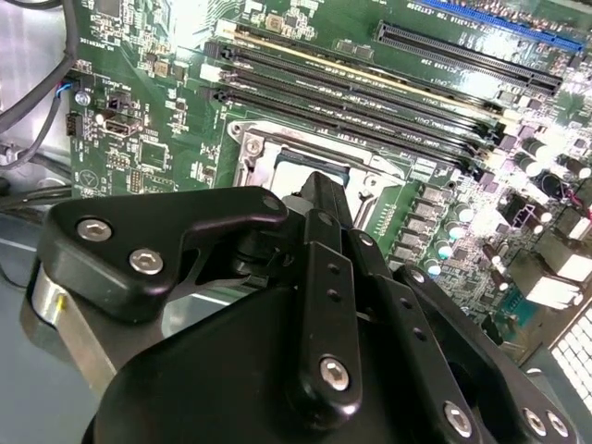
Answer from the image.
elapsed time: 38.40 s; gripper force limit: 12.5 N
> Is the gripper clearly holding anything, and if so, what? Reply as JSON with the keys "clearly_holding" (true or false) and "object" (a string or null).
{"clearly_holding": false, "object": null}
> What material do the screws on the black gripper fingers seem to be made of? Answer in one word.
Metal
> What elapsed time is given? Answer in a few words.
38.40 s
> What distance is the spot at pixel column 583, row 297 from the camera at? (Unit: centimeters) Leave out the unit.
19.9
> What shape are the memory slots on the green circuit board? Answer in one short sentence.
They are long, narrow and straight.
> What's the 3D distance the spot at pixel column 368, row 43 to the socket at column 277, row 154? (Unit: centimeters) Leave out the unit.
7.2
